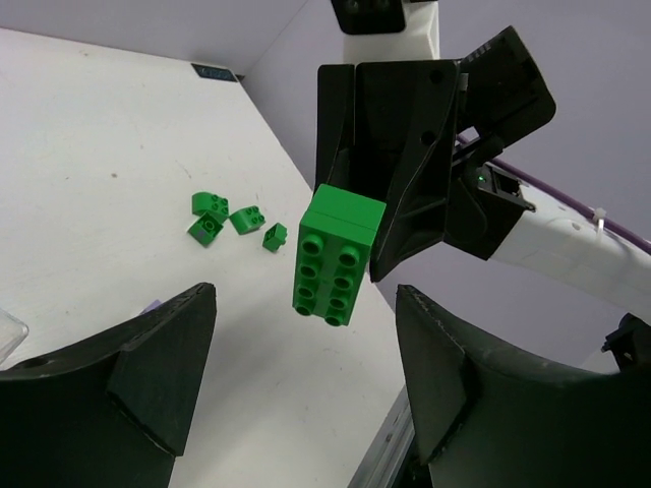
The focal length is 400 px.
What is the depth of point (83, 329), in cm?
37.2
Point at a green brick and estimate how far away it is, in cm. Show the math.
Position in the image: (204, 202)
Endpoints: (192, 200), (228, 211)
Apparent span = sqrt((228 - 192)**2 + (211 - 200)**2) = 38 px
Actual span ~ 5.1 cm
Distance = focal length * actual span / apparent span = 400 * 5.1 / 38 = 53.7 cm
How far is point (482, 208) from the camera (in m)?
0.31
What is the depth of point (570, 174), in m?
0.63
